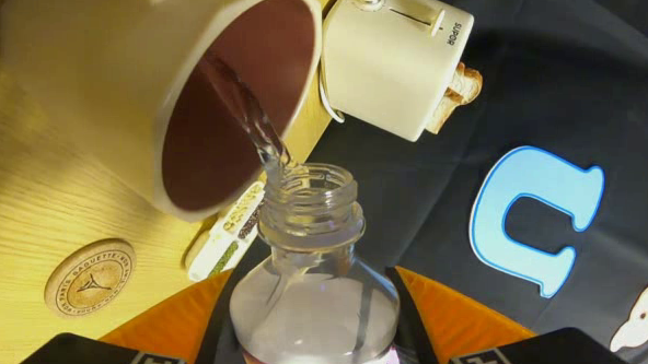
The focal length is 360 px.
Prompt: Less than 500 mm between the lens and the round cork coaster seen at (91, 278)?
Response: Yes

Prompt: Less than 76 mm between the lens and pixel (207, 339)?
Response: No

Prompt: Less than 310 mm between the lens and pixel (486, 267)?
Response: No

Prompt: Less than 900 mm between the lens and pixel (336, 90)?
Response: Yes

